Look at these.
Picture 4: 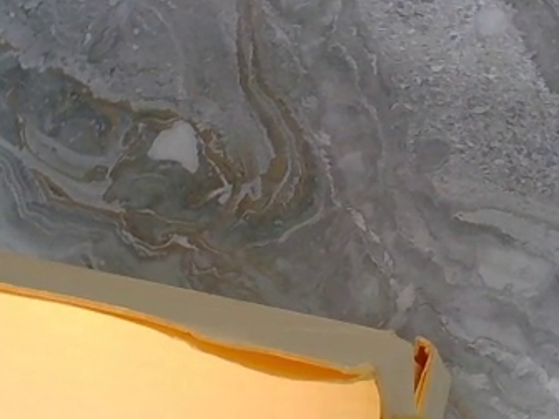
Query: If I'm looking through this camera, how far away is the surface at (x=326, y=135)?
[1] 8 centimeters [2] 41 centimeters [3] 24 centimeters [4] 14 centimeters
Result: 3
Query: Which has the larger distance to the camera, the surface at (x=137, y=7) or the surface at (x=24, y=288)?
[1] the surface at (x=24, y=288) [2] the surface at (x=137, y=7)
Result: 2
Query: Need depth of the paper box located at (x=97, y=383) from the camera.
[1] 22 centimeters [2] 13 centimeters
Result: 2
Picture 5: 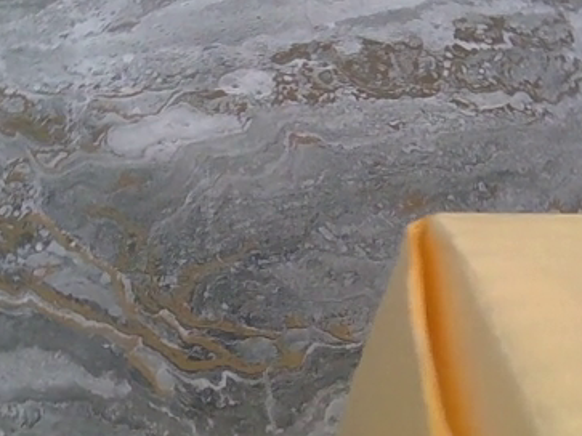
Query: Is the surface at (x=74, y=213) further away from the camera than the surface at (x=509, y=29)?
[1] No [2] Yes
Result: 1
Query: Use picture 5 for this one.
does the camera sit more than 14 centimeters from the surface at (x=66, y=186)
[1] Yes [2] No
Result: 1
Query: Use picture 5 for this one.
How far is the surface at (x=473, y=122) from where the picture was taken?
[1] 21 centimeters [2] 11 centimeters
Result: 1
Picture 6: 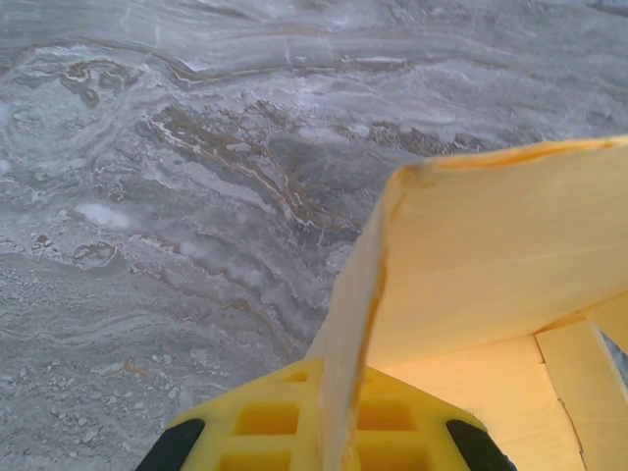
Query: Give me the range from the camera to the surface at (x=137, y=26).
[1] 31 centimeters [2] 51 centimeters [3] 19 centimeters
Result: 1
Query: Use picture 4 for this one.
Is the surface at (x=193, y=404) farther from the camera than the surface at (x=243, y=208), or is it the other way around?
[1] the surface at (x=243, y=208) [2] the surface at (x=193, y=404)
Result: 1
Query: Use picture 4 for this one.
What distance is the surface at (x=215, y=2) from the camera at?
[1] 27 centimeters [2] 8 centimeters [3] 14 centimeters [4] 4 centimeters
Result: 1
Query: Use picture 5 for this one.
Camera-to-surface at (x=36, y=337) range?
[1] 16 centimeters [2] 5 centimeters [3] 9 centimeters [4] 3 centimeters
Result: 1
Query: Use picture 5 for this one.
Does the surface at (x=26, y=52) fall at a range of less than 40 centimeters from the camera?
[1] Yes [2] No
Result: 1
